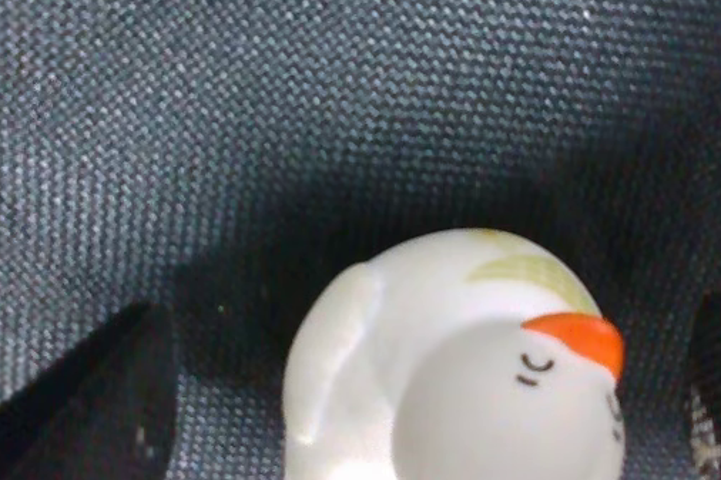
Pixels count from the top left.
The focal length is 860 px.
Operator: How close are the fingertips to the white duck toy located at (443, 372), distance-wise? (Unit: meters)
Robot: 0.022 meters, roughly.
